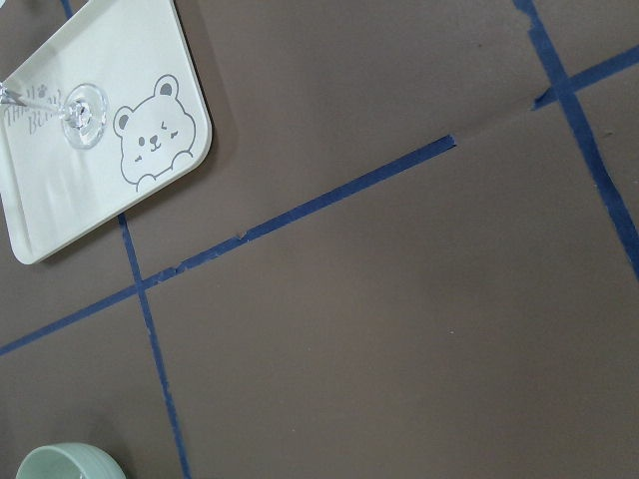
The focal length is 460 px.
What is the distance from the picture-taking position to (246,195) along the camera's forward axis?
398 mm

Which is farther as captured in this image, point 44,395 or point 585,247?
point 44,395

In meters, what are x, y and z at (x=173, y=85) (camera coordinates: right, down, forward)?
(-0.140, -0.145, 0.437)

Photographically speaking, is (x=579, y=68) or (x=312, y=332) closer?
(x=579, y=68)

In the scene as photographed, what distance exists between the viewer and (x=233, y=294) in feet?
1.321

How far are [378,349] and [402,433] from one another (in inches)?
2.40

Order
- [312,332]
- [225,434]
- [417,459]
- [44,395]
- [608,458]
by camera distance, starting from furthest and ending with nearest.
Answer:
1. [44,395]
2. [225,434]
3. [312,332]
4. [417,459]
5. [608,458]

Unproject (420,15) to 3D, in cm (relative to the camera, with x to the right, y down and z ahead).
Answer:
(7.2, -15.9, 33.0)

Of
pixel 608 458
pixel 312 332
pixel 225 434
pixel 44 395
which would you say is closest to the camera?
pixel 608 458

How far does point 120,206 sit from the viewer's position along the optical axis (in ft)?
1.486

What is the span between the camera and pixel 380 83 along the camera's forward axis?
0.343 metres

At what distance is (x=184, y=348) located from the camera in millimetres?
427

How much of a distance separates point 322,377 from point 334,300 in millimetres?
62

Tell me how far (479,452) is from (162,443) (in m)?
0.292

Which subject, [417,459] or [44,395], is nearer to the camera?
[417,459]

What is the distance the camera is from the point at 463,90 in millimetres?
315

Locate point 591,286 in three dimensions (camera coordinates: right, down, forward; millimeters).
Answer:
(164, 30, 279)

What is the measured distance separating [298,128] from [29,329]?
0.410 meters

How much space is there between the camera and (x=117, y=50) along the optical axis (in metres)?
0.474

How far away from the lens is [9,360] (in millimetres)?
554

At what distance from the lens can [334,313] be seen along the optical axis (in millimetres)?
357

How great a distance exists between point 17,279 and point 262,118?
381mm

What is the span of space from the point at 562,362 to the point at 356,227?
0.534 feet
